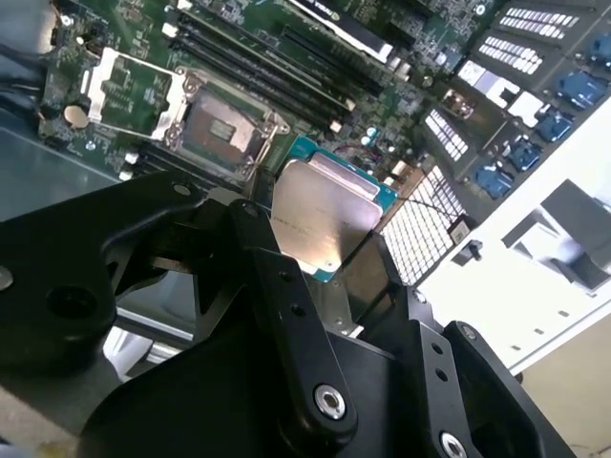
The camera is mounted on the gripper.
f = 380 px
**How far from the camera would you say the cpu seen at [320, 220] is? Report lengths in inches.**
Roughly 5.9 inches.

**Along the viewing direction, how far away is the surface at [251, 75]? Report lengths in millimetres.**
About 301 millimetres.

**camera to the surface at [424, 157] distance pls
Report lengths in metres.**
Around 0.313 metres.

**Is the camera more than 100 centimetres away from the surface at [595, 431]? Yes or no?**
yes

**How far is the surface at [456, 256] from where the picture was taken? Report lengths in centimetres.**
Roughly 21.6 centimetres.

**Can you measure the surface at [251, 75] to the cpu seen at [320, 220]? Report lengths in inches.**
Roughly 7.8 inches in a straight line.

